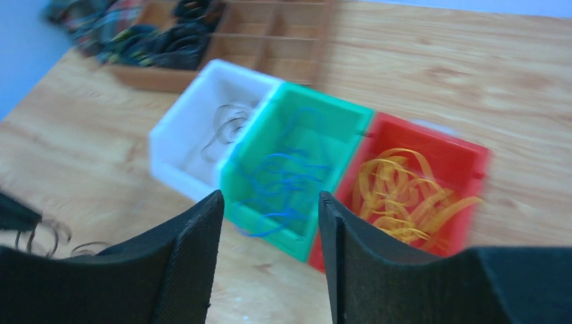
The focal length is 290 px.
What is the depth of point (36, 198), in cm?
45.2
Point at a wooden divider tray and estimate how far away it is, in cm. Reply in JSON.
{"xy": [270, 33], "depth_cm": 48.5}
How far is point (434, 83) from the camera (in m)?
0.43
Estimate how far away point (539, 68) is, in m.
0.41
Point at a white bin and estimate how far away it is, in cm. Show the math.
Position in the image: (187, 165)
Edge pixels: (168, 186), (241, 66)
Span in pixels = sqrt((241 - 168)**2 + (186 - 66)**2) = 140 px
Real span ~ 18.8 cm
Depth = focal length * real span / span in pixels = 290 * 18.8 / 140 = 38.9 cm
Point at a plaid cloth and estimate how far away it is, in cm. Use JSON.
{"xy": [94, 19], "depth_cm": 58.3}
